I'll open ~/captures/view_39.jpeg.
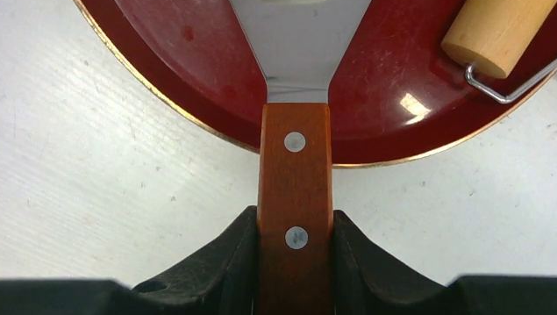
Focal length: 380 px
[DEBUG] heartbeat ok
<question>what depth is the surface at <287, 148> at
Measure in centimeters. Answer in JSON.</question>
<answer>{"value_cm": 12.5}</answer>
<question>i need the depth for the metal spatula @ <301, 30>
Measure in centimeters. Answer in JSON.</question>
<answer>{"value_cm": 13.2}</answer>
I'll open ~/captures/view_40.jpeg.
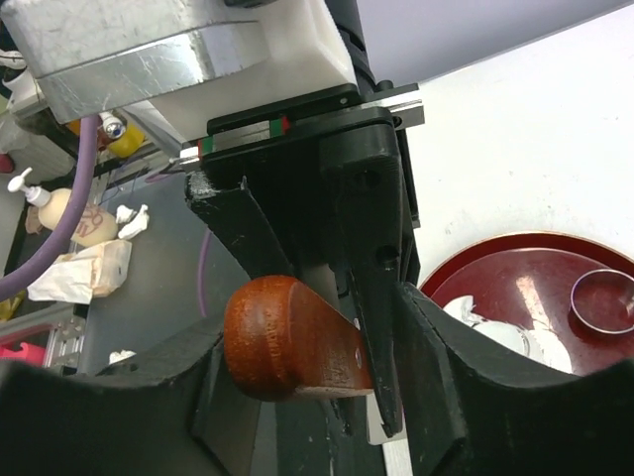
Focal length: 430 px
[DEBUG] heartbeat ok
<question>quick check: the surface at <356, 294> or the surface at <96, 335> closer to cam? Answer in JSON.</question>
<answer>{"value": "surface at <356, 294>"}</answer>
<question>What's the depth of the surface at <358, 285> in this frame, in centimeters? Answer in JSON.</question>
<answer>{"value_cm": 14.9}</answer>
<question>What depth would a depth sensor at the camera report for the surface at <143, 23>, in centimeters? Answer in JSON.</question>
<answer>{"value_cm": 8.0}</answer>
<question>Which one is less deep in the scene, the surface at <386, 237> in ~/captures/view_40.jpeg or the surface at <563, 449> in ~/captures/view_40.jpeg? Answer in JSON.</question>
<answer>{"value": "surface at <563, 449> in ~/captures/view_40.jpeg"}</answer>
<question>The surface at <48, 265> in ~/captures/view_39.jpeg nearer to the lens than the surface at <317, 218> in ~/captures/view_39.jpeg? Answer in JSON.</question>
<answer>{"value": false}</answer>
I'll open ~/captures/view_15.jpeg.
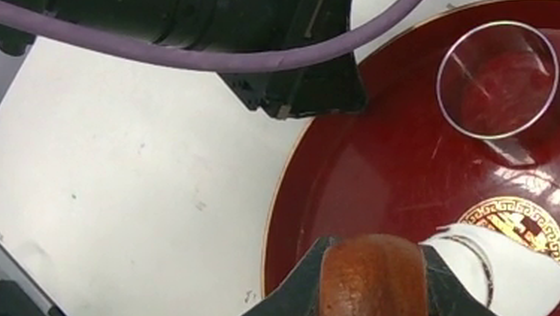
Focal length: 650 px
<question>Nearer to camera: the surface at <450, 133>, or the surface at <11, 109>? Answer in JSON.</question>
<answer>{"value": "surface at <450, 133>"}</answer>
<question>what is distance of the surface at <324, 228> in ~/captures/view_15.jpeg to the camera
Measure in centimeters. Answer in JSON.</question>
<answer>{"value_cm": 42.9}</answer>
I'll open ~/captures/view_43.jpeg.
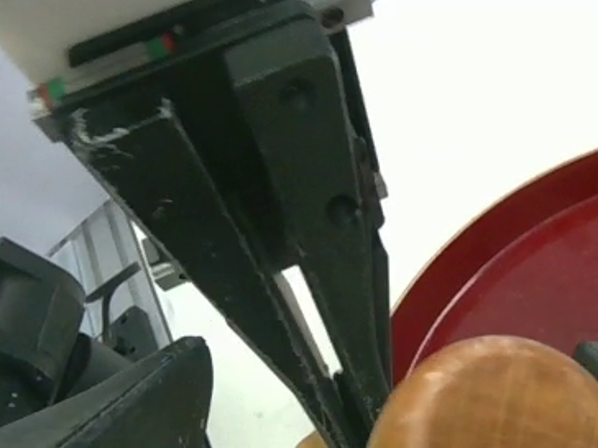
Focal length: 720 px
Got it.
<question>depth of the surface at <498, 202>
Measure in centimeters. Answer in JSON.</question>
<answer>{"value_cm": 39.0}</answer>
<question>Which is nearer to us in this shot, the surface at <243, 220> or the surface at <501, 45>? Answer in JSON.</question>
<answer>{"value": "surface at <243, 220>"}</answer>
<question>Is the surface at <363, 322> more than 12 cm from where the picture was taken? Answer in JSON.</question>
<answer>{"value": true}</answer>
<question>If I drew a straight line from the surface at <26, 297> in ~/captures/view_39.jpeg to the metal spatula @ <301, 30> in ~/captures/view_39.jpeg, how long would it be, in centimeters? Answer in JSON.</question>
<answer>{"value_cm": 11.7}</answer>
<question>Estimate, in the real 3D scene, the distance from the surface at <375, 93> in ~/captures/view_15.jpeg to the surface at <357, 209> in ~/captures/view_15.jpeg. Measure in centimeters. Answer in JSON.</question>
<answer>{"value_cm": 7.9}</answer>
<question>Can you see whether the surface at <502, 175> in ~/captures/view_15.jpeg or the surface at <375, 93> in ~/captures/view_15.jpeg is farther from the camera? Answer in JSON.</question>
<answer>{"value": "surface at <375, 93> in ~/captures/view_15.jpeg"}</answer>
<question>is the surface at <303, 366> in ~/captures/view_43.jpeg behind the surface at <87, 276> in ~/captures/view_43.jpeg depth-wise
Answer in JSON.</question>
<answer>{"value": false}</answer>
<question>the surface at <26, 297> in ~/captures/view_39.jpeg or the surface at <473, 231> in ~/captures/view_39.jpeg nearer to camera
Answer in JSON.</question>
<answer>{"value": "surface at <26, 297> in ~/captures/view_39.jpeg"}</answer>
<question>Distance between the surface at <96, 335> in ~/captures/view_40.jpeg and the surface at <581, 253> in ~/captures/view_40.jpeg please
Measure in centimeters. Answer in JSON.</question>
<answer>{"value_cm": 75.6}</answer>
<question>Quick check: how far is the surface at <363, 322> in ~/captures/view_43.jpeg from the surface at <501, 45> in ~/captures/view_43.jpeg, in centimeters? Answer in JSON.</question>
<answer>{"value_cm": 40.1}</answer>
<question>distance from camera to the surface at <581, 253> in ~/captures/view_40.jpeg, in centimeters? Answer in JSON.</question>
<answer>{"value_cm": 48.8}</answer>
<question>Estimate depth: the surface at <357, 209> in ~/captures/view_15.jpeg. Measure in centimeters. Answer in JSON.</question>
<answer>{"value_cm": 41.8}</answer>
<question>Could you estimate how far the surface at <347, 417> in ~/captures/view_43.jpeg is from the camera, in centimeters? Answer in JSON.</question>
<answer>{"value_cm": 19.2}</answer>
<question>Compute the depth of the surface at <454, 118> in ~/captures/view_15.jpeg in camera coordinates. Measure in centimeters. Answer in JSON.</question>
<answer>{"value_cm": 38.7}</answer>
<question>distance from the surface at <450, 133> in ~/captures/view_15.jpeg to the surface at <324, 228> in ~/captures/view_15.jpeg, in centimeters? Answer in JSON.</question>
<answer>{"value_cm": 10.4}</answer>
